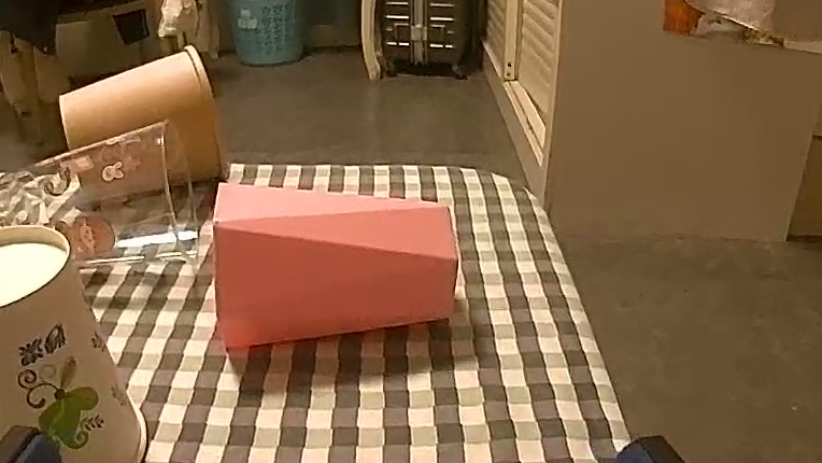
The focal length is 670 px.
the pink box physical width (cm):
5.9
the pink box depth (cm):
25.8
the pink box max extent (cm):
9.6
